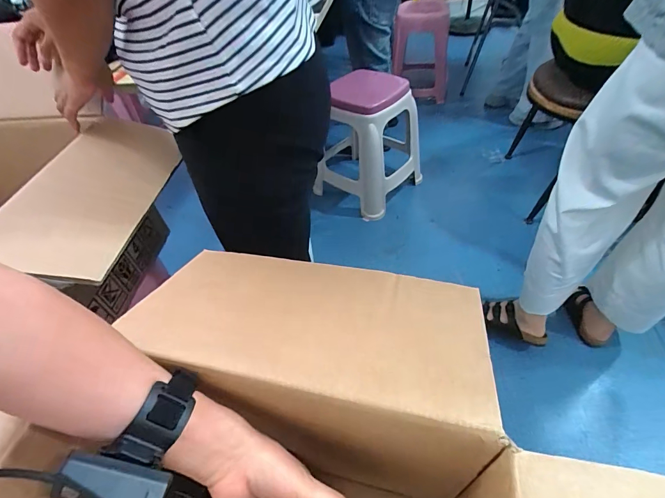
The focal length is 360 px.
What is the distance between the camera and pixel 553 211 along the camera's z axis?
2.744 ft

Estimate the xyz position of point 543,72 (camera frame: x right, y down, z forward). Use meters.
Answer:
(0.733, -0.613, 1.241)

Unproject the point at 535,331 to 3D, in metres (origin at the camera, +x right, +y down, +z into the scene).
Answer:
(0.565, 0.230, 0.996)

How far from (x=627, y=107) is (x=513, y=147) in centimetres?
106.9

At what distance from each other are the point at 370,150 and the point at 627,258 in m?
0.86

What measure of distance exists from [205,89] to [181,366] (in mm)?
312

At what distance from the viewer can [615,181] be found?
0.70 meters

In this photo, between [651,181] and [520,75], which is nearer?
[651,181]

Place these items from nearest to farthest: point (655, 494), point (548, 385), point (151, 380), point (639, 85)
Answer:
1. point (655, 494)
2. point (151, 380)
3. point (639, 85)
4. point (548, 385)

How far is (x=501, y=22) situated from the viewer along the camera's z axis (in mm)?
1725

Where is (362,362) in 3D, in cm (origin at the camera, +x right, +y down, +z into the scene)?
(2.4, 9.3, 29.4)

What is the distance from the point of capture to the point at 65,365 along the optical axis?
24.1 cm

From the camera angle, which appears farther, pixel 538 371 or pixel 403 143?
pixel 403 143

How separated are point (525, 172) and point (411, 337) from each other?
151.6 centimetres

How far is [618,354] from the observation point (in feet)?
3.32

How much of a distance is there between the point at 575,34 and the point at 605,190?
0.56 meters

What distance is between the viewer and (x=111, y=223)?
49.9 centimetres

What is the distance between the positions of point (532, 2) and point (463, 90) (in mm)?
507

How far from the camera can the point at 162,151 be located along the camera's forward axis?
0.61 m

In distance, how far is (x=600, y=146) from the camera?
691 mm

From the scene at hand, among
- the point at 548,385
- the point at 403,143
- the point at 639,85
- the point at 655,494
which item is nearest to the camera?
the point at 655,494

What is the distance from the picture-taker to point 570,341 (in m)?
1.06

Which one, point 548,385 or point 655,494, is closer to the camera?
point 655,494
